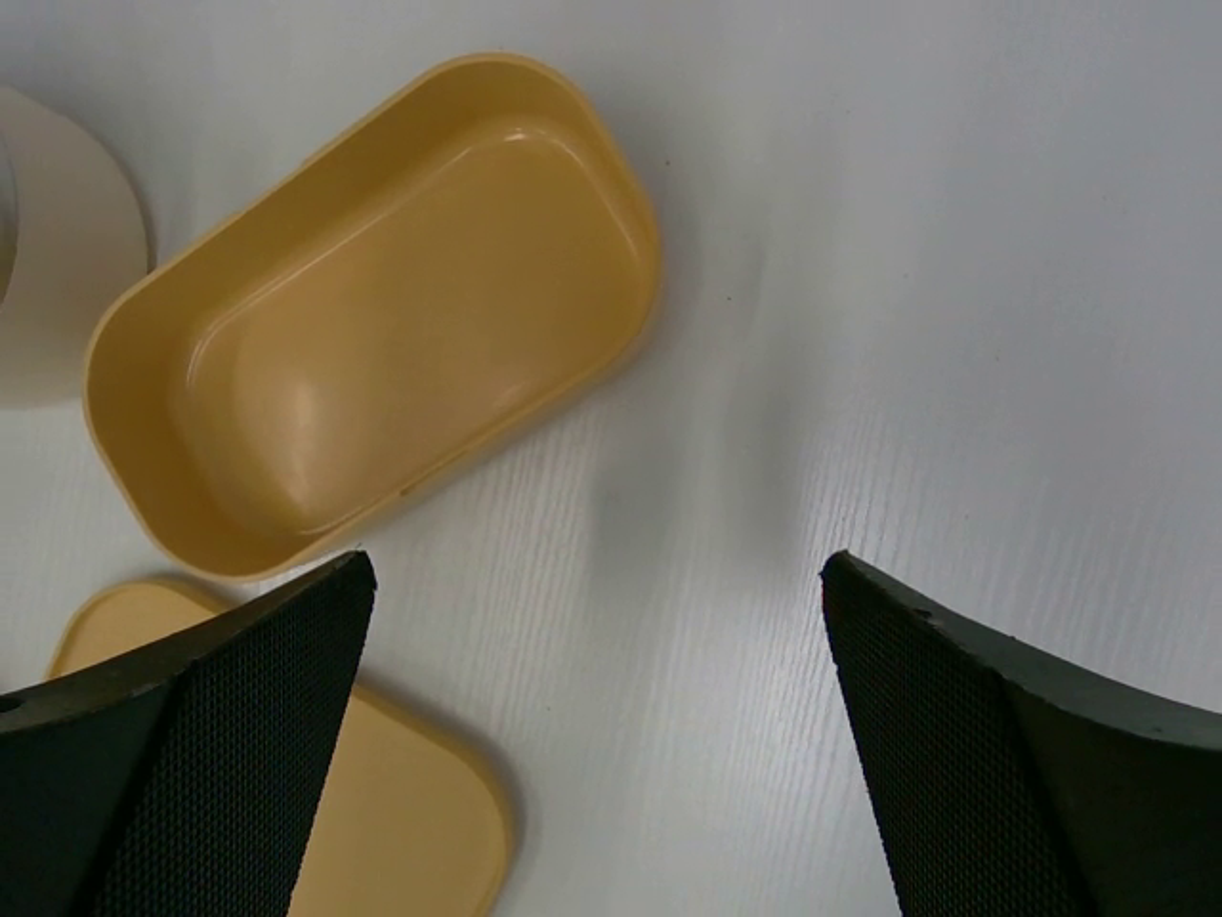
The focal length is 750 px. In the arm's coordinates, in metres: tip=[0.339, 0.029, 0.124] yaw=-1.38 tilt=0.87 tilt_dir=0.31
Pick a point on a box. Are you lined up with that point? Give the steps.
Box: pixel (382, 325)
Spot straight below the gripper: (637, 521)
Error right in the picture ≈ -0.090 m
Error up in the picture ≈ 0.067 m
Picture right, in the arm's axes = (cos(yaw), sin(yaw)) = (cos(-1.38), sin(-1.38)) = (0.190, -0.982)
Picture up, in the arm's axes = (-sin(yaw), cos(yaw)) = (0.982, 0.190)
Move = error right × picture right + error up × picture up = -0.090 × (0.190, -0.982) + 0.067 × (0.982, 0.190) = (0.049, 0.101) m
New position = tip + move = (0.339, 0.029) + (0.049, 0.101) = (0.388, 0.130) m
Length of the move = √(0.049² + 0.101²) = 0.112 m
Lined up (within 0.02 m)? 0.112 ≥ 0.02, so no
